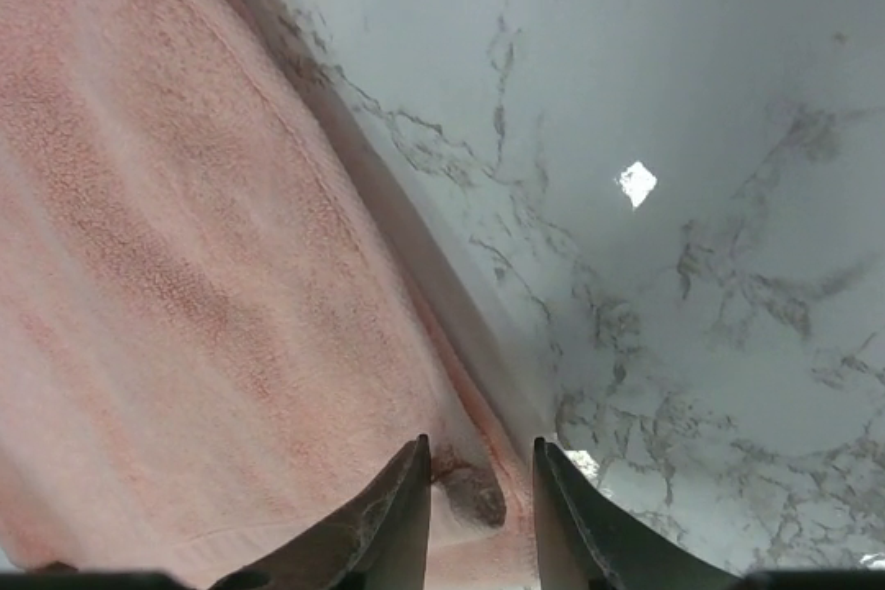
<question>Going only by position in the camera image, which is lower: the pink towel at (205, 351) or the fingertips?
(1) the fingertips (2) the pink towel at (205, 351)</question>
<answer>1</answer>
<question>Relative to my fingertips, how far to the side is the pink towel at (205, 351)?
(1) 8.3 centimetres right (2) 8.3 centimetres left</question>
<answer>2</answer>
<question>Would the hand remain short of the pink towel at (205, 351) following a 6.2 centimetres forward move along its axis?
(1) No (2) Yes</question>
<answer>1</answer>
